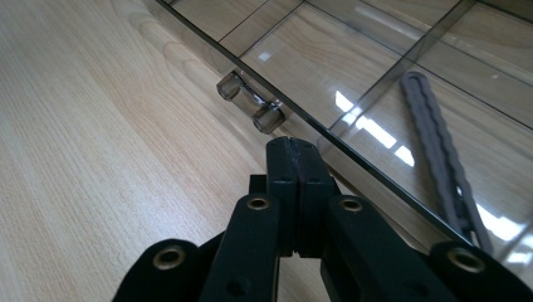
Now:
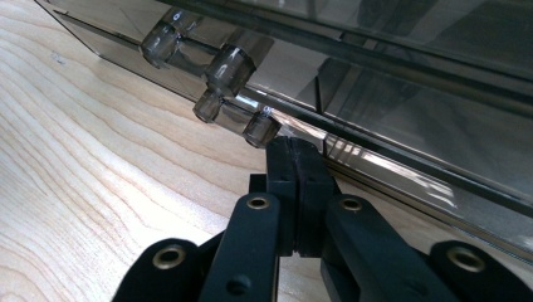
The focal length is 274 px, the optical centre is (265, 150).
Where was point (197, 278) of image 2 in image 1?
on the gripper
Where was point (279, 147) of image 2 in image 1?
on the gripper
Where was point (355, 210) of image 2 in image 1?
on the gripper
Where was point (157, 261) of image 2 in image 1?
on the gripper
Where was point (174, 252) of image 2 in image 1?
on the gripper
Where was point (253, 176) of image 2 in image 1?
on the gripper
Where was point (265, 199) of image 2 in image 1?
on the gripper
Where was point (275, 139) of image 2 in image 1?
on the gripper
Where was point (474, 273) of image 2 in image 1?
on the gripper
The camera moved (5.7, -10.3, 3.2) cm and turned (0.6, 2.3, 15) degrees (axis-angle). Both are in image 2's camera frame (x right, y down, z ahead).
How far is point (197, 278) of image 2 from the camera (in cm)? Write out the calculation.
In image 1: it moves with the camera, so can't triangulate
Estimated depth ≈ 5.6 cm
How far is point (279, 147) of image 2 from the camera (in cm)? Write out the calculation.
In image 1: it moves with the camera, so can't triangulate
Estimated depth ≈ 9.0 cm
